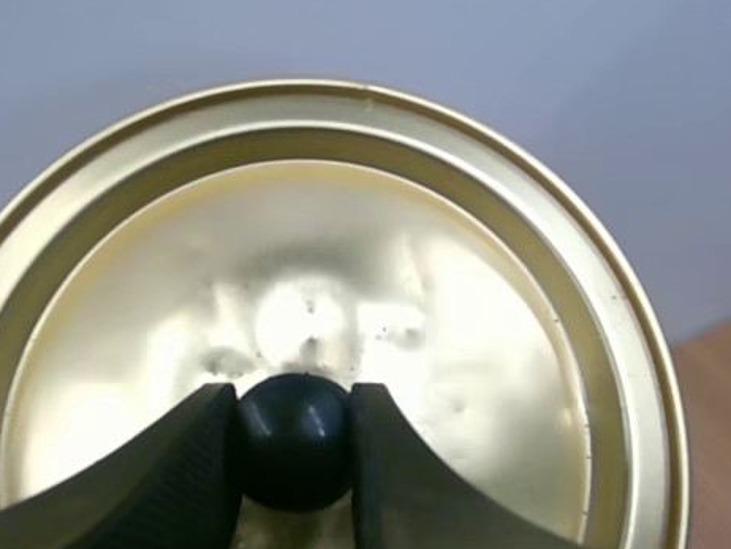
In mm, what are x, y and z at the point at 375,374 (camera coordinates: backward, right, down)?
(-148, 2, 24)

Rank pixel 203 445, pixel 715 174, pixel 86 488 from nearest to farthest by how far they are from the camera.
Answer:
pixel 86 488 → pixel 203 445 → pixel 715 174

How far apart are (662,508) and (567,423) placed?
0.086 feet

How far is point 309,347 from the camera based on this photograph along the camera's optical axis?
0.15m

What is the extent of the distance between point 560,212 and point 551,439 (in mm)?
54

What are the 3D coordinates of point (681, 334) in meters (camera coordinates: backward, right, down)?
(-0.510, 0.261, 0.050)

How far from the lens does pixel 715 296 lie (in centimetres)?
49.1

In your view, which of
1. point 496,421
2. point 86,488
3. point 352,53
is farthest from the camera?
point 352,53

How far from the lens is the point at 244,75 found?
20.8 centimetres

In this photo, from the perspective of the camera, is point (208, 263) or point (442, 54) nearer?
point (208, 263)

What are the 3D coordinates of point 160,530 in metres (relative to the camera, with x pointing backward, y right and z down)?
(-0.083, -0.027, 0.034)

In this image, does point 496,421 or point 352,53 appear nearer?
point 496,421

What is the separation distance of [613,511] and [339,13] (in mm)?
170

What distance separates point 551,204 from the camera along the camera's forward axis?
0.491 feet

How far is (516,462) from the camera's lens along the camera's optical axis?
147 millimetres

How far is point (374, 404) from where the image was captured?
0.11 meters

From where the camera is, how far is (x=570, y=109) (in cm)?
28.5

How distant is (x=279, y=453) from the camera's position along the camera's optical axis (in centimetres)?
11.5

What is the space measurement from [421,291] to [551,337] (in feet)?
0.11

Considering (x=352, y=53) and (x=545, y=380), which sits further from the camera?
(x=352, y=53)

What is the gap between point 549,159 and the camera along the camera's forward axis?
0.30 meters

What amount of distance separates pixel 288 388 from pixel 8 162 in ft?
0.46

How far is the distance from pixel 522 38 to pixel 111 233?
180 millimetres
